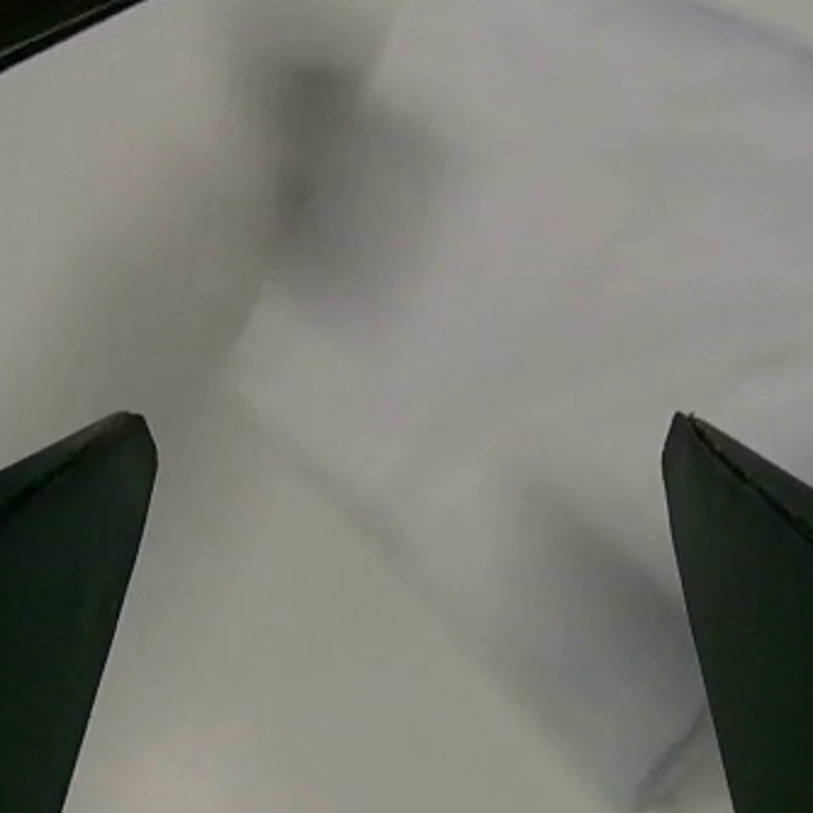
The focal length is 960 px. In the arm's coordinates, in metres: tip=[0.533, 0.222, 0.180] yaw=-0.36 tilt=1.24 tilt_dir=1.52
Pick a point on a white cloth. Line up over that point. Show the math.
White cloth: at (607, 210)
Going straight down, the gripper lands at: (794, 487)
Offset right in the picture ≈ -0.054 m
Offset up in the picture ≈ 0.093 m
Picture right, in the arm's axes = (cos(yaw), sin(yaw)) = (cos(-0.36), sin(-0.36)) = (0.936, -0.352)
Picture up, in the arm's axes = (-sin(yaw), cos(yaw)) = (0.352, 0.936)
Move = offset right * picture right + offset up * picture up = -0.054 * (0.936, -0.352) + 0.093 * (0.352, 0.936) = (-0.018, 0.106) m
New position = tip + move = (0.533, 0.222) + (-0.018, 0.106) = (0.515, 0.328) m
Distance to move = sqrt((-0.018)^2 + 0.106^2) = 0.108 m
Lined up to begin with (within 0.02 m)? 0.108 >= 0.02, so no
